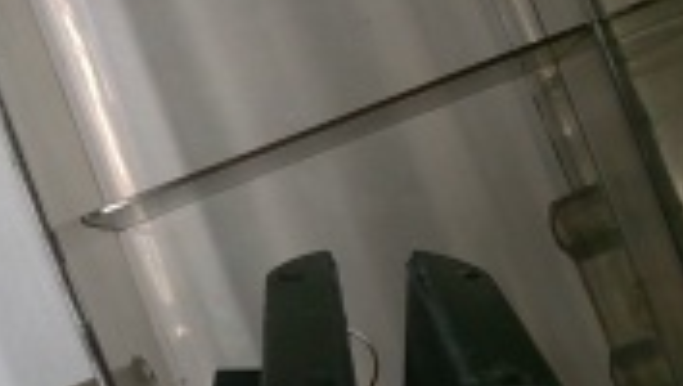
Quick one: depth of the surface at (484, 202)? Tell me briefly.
Close to 15.0 centimetres.
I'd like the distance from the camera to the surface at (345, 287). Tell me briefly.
Maybe 14.7 centimetres.
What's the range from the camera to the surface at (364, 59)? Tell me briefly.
15.1 centimetres or so.
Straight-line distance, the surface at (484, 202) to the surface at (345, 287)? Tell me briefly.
Just about 2.9 centimetres.
